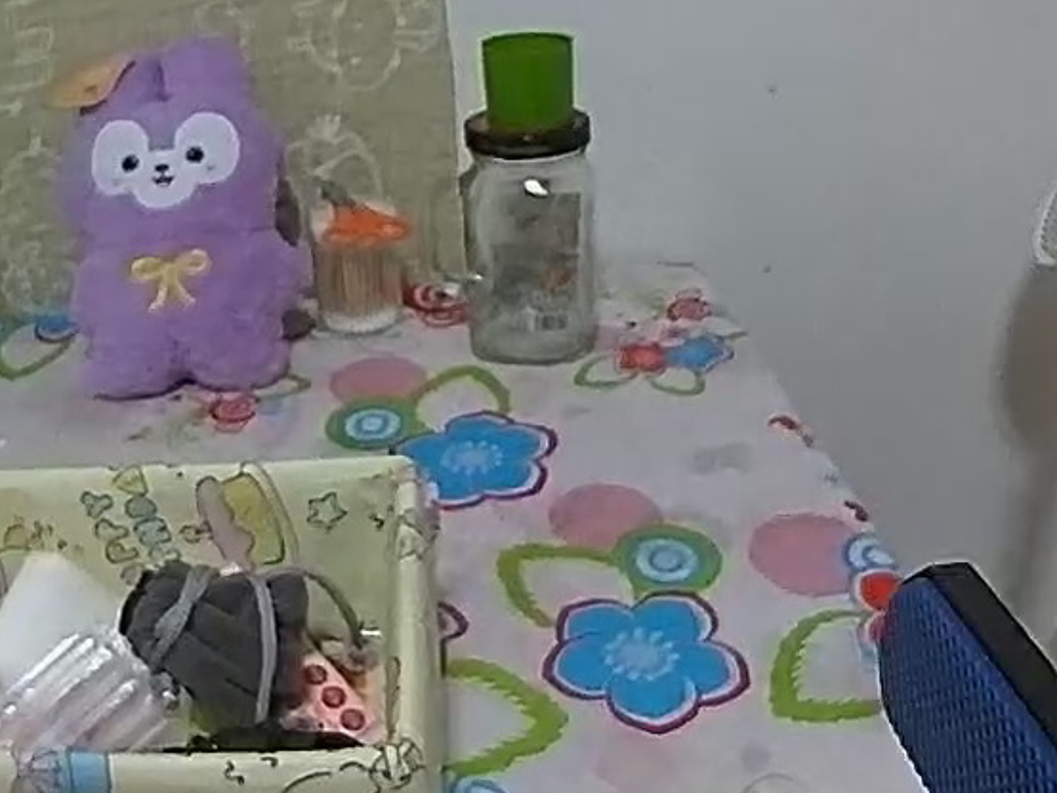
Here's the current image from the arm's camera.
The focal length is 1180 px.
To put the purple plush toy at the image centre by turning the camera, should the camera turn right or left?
left
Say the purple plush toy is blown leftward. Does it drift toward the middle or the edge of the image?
the edge
